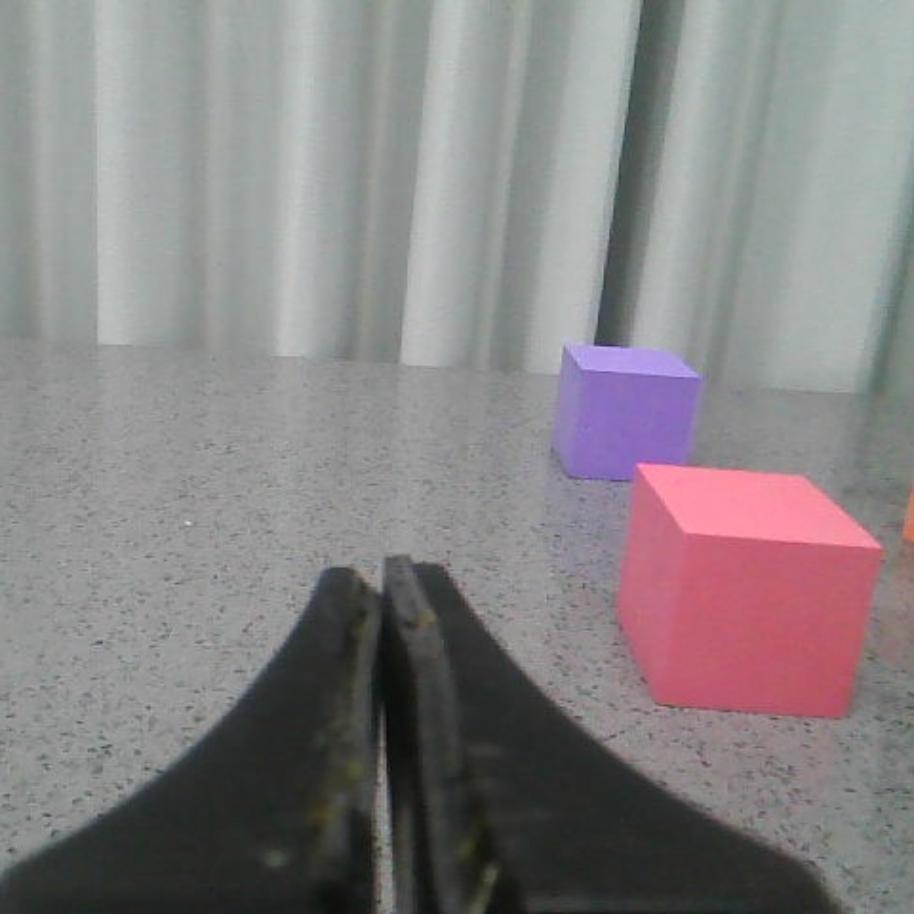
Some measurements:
Plotting raw top-origin pixel (x, y) centers on a standard y-up chart, which point sits nearer the chart's top, the pinkish-red block @ <747, 585> or the purple block @ <629, 400>? the pinkish-red block
A gripper starting at the camera moves straight at a fixed speed. Which of the purple block @ <629, 400> or the pinkish-red block @ <747, 585> takes more time to reach? the purple block
To make the purple block @ <629, 400> as far from the camera as the pinkish-red block @ <747, 585>, which way would the purple block @ <629, 400> need to move, toward the camera or away from the camera? toward the camera
